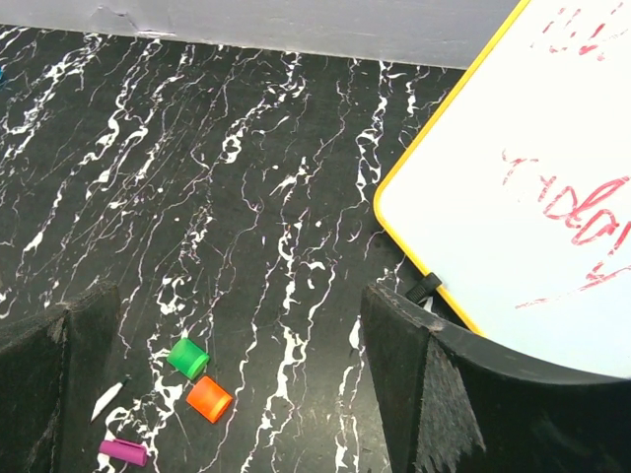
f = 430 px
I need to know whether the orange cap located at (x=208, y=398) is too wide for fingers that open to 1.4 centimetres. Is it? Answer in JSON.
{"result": true}
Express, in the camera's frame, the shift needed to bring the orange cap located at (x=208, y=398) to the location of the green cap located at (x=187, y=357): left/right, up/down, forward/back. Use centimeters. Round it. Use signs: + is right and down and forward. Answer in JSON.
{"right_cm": -2, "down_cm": -3, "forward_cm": 2}
